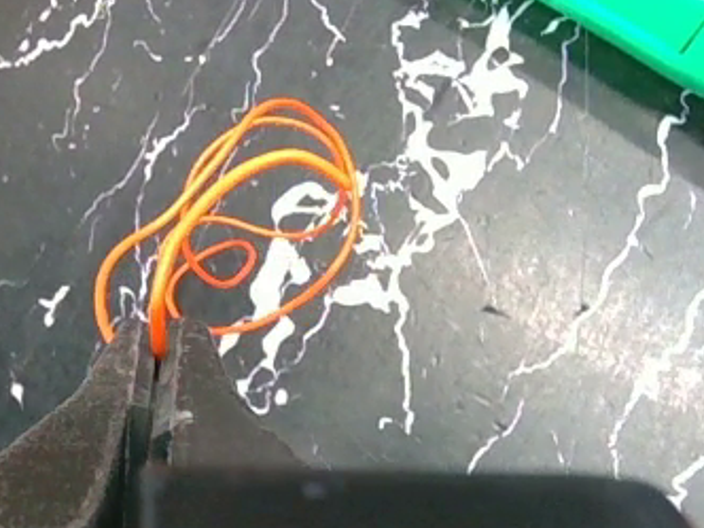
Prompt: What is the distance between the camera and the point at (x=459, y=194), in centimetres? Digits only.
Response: 32

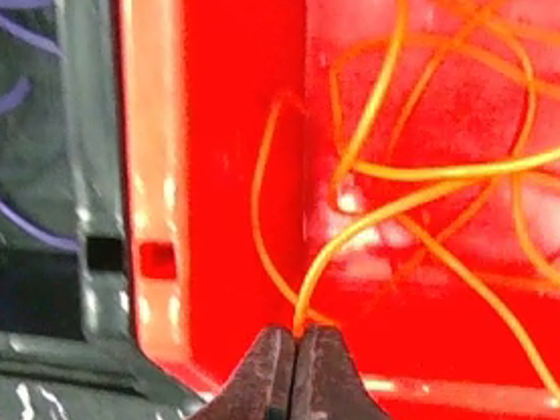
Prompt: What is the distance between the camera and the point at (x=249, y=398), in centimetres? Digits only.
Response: 10

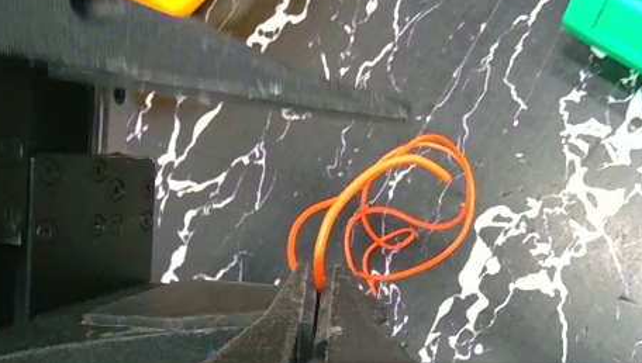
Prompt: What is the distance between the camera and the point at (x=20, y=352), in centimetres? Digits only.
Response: 12

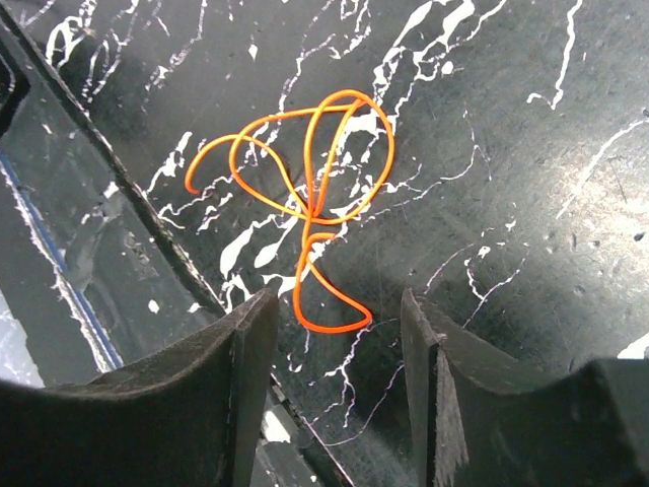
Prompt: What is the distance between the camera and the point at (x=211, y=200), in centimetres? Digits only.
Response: 22

